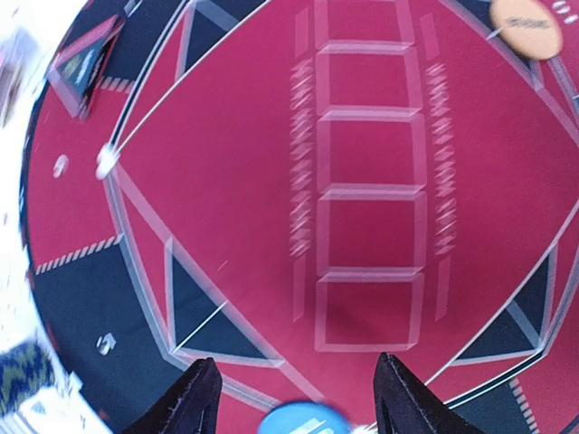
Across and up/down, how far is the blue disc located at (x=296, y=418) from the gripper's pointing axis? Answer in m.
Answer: Right: 0.001 metres, then down: 0.065 metres.
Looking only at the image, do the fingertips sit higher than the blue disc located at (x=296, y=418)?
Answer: Yes.
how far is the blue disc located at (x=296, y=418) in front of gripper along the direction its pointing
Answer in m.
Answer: 0.016 metres.
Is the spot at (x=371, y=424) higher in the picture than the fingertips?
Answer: No.
